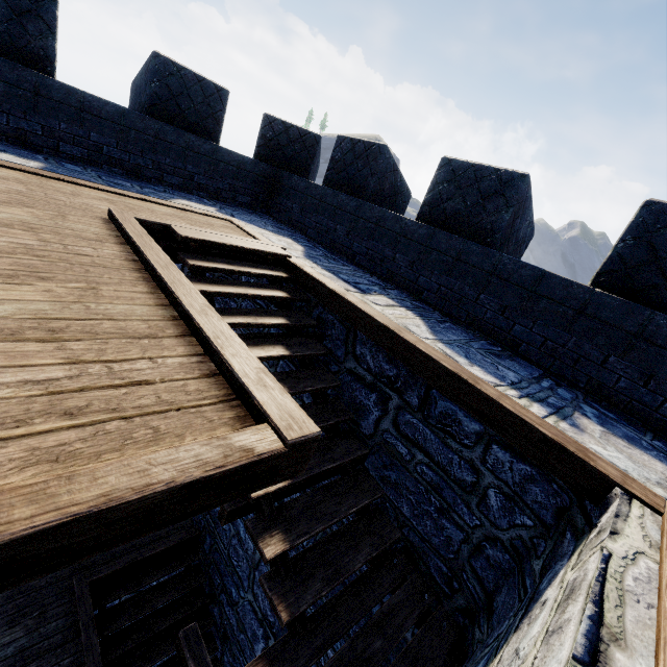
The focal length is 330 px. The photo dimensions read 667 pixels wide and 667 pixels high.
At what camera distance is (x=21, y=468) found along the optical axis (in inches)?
36.2

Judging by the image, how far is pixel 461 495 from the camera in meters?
3.03

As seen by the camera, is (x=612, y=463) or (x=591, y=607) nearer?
(x=591, y=607)

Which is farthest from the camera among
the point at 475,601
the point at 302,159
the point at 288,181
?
the point at 302,159

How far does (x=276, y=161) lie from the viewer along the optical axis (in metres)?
7.68

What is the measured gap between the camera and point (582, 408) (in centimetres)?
313

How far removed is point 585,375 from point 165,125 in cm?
730

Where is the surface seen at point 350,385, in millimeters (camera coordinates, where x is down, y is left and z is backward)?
(615, -205, -3973)

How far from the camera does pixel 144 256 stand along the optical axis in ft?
8.11

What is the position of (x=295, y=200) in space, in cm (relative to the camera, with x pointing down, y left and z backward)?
(-279, 80, -700)

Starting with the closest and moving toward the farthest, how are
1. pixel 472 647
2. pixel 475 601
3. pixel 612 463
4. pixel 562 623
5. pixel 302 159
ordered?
pixel 562 623 < pixel 612 463 < pixel 472 647 < pixel 475 601 < pixel 302 159

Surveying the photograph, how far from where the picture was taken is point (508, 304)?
4.08 m

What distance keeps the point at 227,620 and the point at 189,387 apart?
7.21 m

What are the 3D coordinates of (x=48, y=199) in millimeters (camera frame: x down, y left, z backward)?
(-1253, 2666, -3119)

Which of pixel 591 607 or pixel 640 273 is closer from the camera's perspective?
pixel 591 607

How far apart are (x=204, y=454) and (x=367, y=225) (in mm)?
5144

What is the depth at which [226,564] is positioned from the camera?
6.29m

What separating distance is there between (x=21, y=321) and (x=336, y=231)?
5247mm

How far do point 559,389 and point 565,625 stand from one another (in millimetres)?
2692

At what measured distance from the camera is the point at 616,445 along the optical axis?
259 centimetres

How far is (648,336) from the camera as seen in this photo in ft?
10.5

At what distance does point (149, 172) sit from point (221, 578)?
7.75 metres

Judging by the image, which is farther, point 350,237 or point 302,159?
point 302,159
